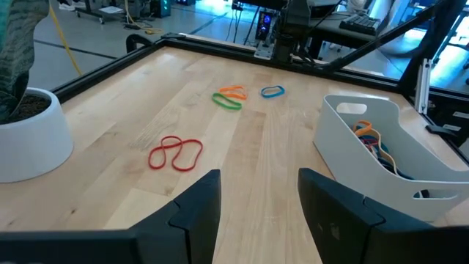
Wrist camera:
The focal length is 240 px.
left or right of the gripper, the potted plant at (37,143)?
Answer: left
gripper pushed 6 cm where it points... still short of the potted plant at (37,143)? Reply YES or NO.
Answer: YES
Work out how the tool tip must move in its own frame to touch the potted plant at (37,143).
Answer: left by 23.1 cm, then down by 4.2 cm, then forward by 14.3 cm
